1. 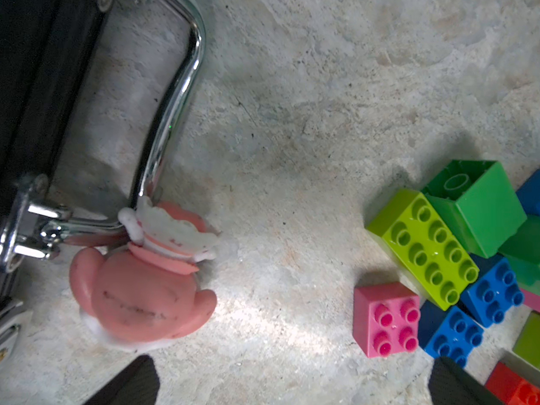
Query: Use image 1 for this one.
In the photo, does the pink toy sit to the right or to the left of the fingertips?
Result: right
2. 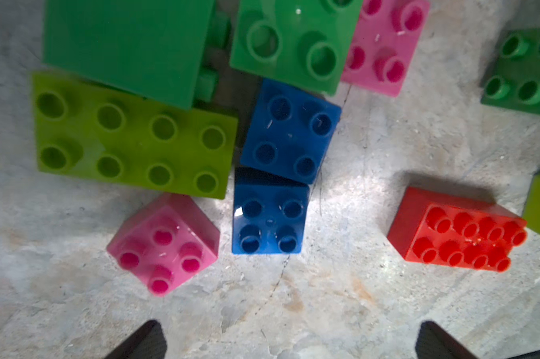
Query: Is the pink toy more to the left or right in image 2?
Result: right
